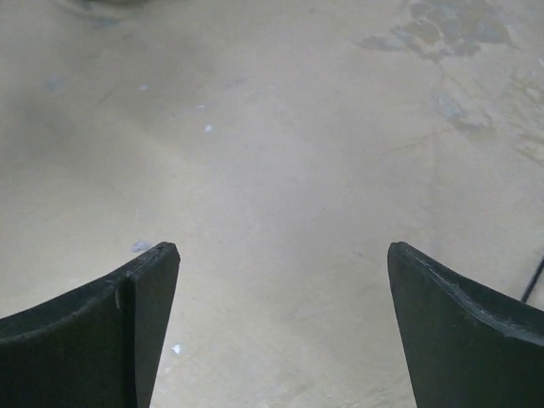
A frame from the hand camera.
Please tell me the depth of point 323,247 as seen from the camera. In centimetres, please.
approximately 28.6 centimetres
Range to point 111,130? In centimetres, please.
approximately 34.1 centimetres
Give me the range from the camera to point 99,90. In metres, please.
approximately 0.355 metres
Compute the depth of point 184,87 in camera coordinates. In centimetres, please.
approximately 34.5 centimetres
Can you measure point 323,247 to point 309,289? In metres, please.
approximately 0.030 metres
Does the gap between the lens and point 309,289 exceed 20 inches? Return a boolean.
false
